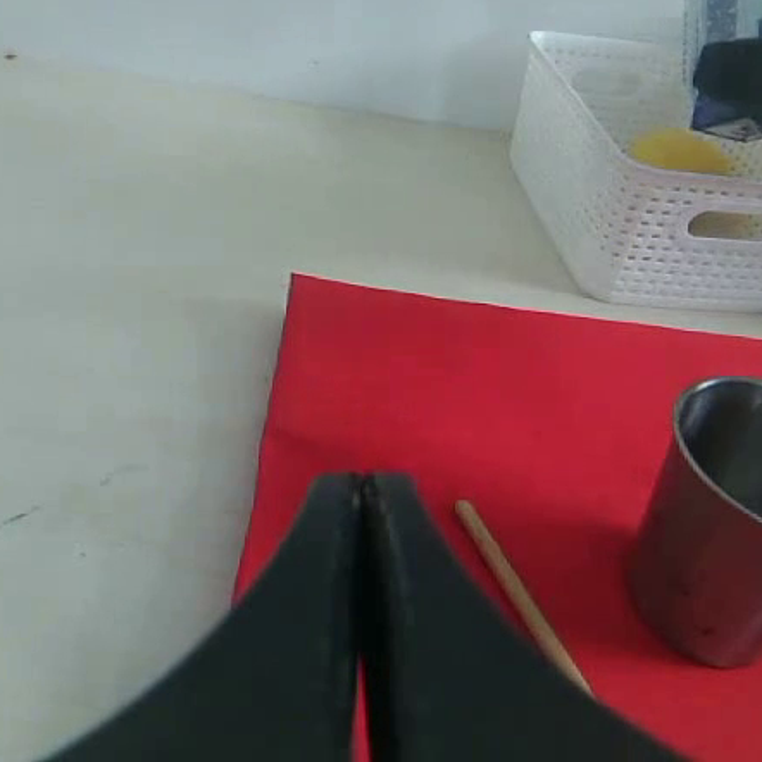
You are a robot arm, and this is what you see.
In the wrist camera image, pointing straight at the chopstick at pixel (490, 550) requires the gripper to move down.
Lining my fingers up with the cloth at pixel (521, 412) takes a sideways move of 73 millimetres to the right.
The lateral move that lines the hand up with the white basket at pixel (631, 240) is 146 millimetres to the right.
The approach-axis offset between the TCP and the chopstick at pixel (490, 550) is 171 millimetres.
The lateral shift required before the jaws line up with the chopstick at pixel (490, 550) is 48 millimetres to the right.
The forward distance from the fingertips along the gripper's axis to the cloth is 246 millimetres.
The forward offset of the white basket from the gripper's fingertips along the gripper's axis is 344 millimetres.
